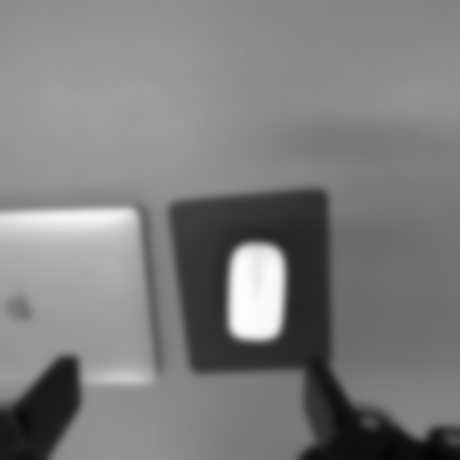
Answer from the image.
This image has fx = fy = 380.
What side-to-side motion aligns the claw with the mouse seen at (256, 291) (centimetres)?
From here, 5.2 cm to the right.
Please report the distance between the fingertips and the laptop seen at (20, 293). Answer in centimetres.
Estimated at 33.5 cm.
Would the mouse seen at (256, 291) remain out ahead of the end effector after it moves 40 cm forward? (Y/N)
N
